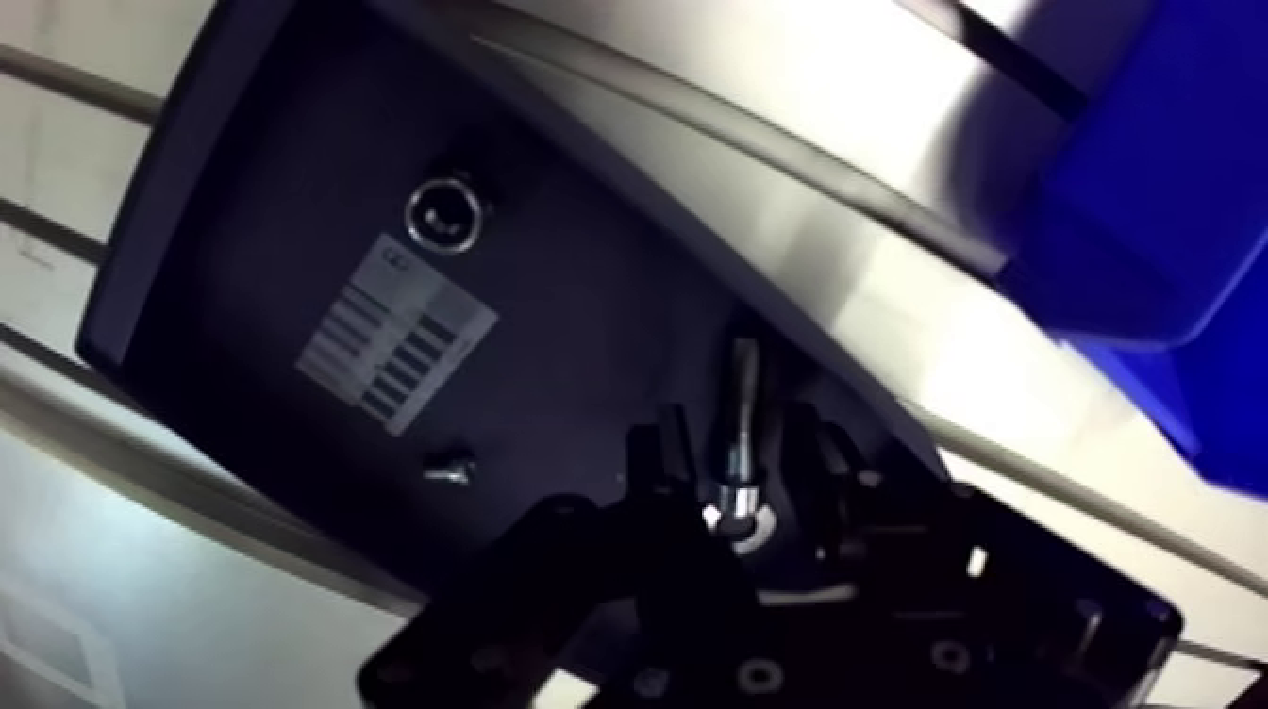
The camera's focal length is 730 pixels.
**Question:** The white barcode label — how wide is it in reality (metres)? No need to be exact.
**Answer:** 0.04

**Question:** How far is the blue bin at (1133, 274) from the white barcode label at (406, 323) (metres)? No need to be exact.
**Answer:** 0.17

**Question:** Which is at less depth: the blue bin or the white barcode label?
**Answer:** blue bin

